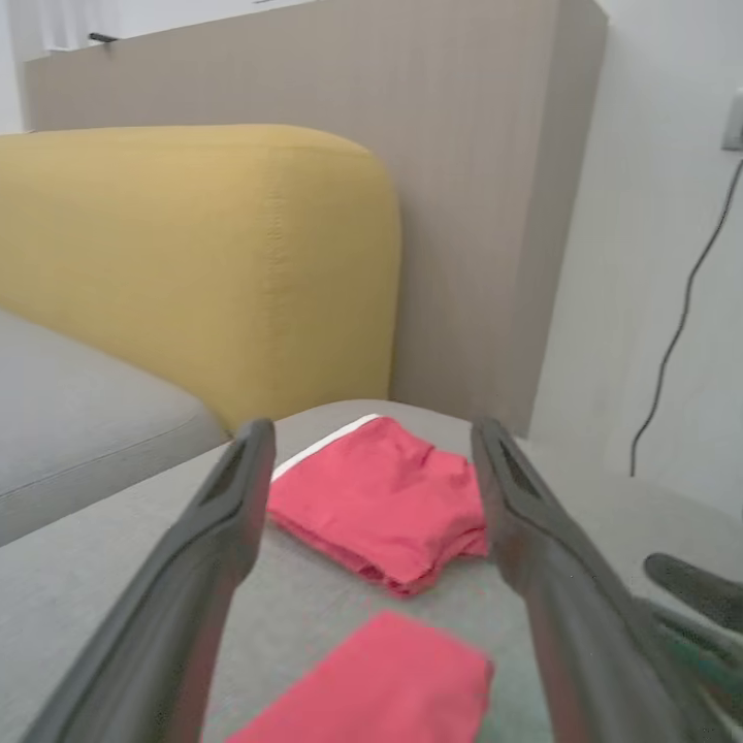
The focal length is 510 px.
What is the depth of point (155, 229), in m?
0.70
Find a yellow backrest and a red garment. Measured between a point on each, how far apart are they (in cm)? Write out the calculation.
Yellow backrest: at (191, 244), depth ≈ 66.1 cm
Red garment: at (375, 496), depth ≈ 33.4 cm
Difference across the image ≈ 35.6 cm
Depth difference = 66.1 - 33.4 = 32.7 cm
Straight-line distance = √(difference across the image² + depth difference²) = √(35.6² + 32.7²) = 48.3 cm
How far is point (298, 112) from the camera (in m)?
0.89
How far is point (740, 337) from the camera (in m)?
0.73
